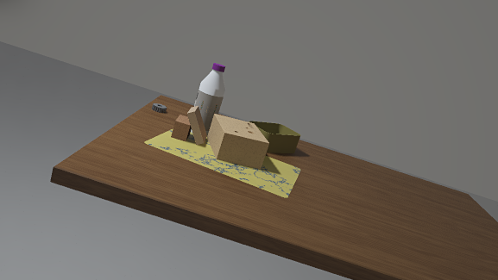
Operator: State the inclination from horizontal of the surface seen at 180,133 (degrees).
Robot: 90
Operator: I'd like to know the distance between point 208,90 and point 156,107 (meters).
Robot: 0.184
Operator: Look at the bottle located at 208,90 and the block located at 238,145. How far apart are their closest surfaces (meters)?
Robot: 0.006
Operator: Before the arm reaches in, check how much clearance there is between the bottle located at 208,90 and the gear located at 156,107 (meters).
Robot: 0.097
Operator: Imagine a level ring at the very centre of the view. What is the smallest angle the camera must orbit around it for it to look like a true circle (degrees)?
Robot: 75
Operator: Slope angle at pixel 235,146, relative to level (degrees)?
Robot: 90
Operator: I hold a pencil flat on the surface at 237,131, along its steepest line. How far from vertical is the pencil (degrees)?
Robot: 89
